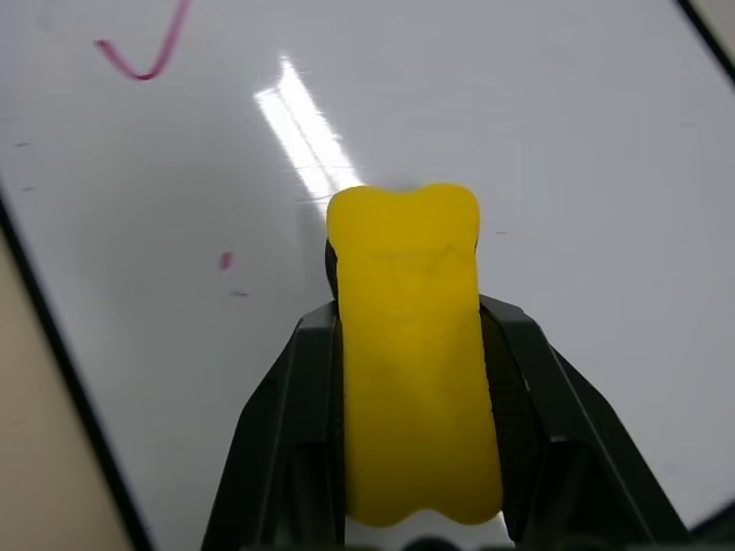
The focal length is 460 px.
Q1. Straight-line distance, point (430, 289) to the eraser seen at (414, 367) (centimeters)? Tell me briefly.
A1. The actual distance between point (430, 289) and the eraser seen at (414, 367) is close to 1.5 centimetres.

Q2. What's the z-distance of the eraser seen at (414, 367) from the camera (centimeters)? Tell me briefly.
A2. The range from the camera to the eraser seen at (414, 367) is 7.7 centimetres.

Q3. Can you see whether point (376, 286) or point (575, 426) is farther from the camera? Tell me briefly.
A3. Of point (376, 286) and point (575, 426), the more distant from the viewpoint is point (376, 286).

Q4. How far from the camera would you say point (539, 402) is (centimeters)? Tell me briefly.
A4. From where the picture was taken, point (539, 402) is about 6.4 centimetres away.

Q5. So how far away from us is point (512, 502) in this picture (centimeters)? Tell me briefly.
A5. Point (512, 502) appears at a camera distance of 6.9 centimetres.

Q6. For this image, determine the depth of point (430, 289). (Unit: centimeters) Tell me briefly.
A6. Point (430, 289) has a depth from the camera of 8.3 centimetres.

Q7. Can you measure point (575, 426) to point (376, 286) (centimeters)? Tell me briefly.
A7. As the crow flies, point (575, 426) to point (376, 286) is 3.9 centimetres.

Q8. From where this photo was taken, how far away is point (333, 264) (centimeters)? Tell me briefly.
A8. The distance from the camera to point (333, 264) is 9.2 centimetres.

